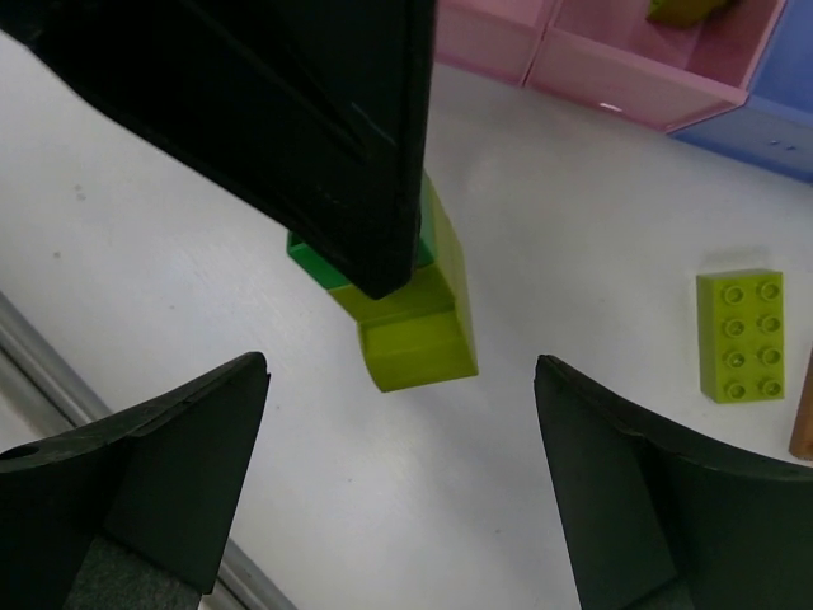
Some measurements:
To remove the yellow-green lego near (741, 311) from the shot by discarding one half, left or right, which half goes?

right

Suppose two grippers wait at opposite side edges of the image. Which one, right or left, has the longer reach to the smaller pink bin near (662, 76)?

left

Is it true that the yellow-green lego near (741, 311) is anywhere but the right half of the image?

no

